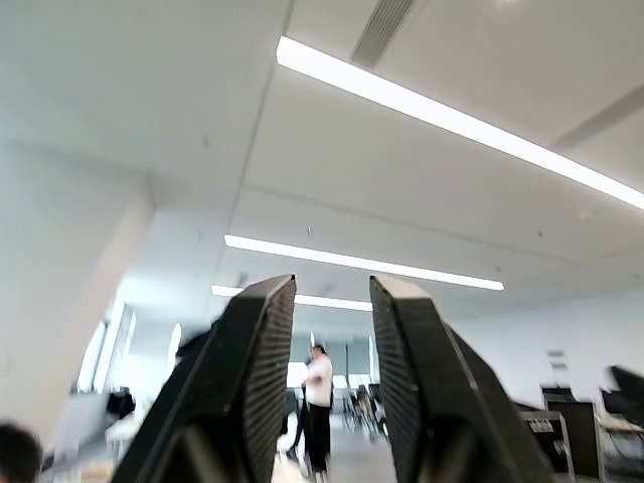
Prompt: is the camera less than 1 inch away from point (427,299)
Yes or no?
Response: no

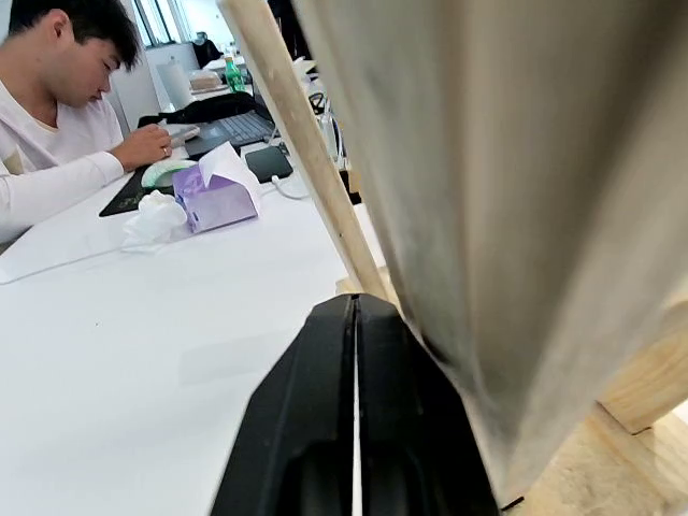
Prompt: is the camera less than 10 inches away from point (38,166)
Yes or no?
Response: no

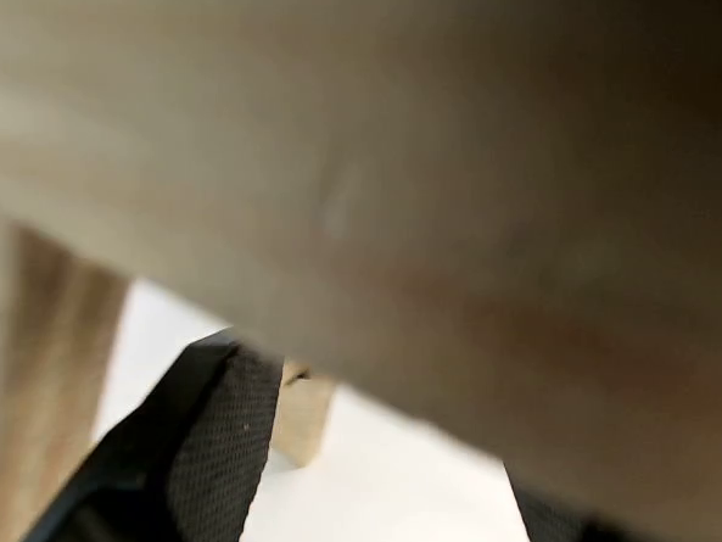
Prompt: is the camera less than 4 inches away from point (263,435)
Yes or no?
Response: yes

